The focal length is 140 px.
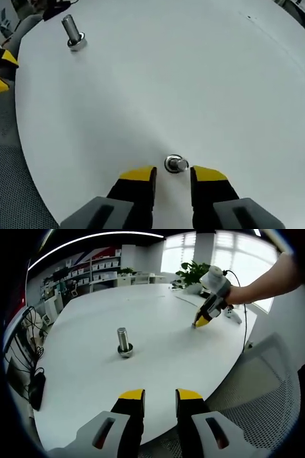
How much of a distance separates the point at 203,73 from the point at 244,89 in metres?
0.069

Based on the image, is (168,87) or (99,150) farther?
(168,87)

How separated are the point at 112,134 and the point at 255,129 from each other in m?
0.186

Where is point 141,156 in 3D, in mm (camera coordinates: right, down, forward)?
(-13, 46, 149)

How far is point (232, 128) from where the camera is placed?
0.504ft

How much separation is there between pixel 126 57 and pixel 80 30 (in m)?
0.159

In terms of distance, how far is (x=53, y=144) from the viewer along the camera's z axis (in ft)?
0.507

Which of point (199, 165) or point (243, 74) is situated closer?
point (199, 165)

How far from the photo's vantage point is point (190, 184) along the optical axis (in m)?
0.135

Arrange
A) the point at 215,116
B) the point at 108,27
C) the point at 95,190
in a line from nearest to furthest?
the point at 95,190 → the point at 215,116 → the point at 108,27

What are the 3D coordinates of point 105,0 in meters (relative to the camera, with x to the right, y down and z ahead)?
(-0.148, -0.320, 0.281)

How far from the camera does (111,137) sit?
0.157m

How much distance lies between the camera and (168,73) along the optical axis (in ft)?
0.598

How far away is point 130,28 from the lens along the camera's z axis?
0.722ft

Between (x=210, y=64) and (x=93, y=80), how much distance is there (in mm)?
173

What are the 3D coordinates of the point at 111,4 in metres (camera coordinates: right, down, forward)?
(-0.118, -0.282, 0.267)

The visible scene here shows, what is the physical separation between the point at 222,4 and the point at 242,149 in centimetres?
37.9

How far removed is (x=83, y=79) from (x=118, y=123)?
91 millimetres

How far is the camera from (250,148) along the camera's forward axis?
0.470ft

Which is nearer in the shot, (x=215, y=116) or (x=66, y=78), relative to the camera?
(x=215, y=116)

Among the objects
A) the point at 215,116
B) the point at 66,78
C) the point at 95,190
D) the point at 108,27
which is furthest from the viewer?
the point at 108,27

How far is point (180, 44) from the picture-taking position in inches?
7.94

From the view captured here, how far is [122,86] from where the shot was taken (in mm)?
178
